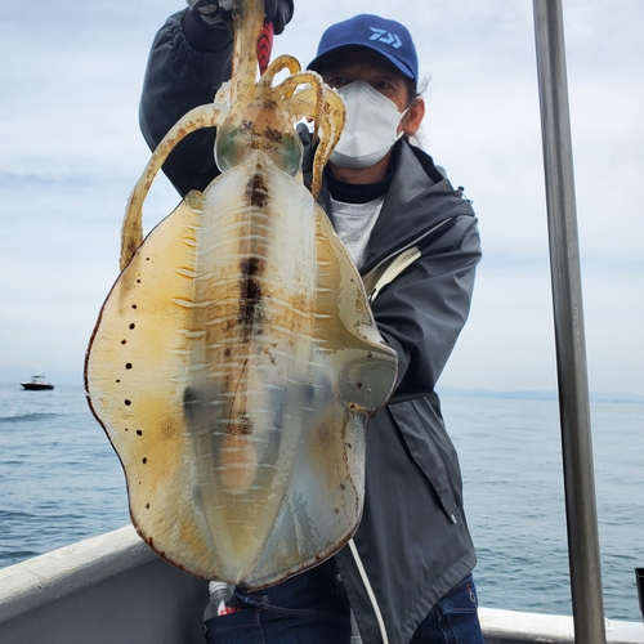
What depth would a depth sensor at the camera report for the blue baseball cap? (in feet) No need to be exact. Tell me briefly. 6 feet, roughly.
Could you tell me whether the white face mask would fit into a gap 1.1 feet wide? Yes.
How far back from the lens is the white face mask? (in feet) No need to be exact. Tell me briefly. Depth: 6 feet.
